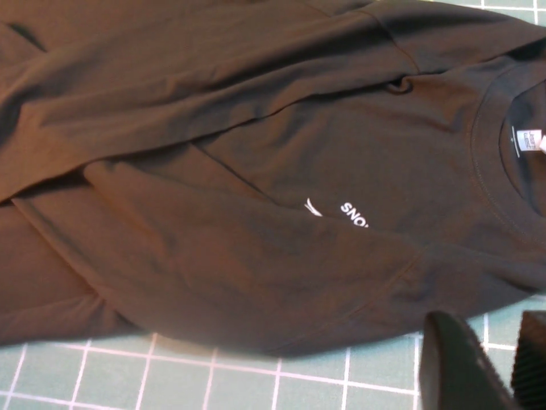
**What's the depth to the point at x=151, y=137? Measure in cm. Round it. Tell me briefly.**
The point at x=151, y=137 is at a depth of 46 cm.

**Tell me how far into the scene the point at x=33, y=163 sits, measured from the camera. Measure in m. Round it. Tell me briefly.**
Seen from the camera, the point at x=33, y=163 lies at a depth of 0.47 m.

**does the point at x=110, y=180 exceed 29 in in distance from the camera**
no

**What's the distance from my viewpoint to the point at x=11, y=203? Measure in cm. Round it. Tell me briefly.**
Seen from the camera, the point at x=11, y=203 lies at a depth of 45 cm.

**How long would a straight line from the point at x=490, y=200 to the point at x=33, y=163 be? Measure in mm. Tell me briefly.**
The distance separating the point at x=490, y=200 and the point at x=33, y=163 is roughly 388 mm.

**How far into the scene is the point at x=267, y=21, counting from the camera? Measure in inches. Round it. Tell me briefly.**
The point at x=267, y=21 appears at a camera distance of 20 in.

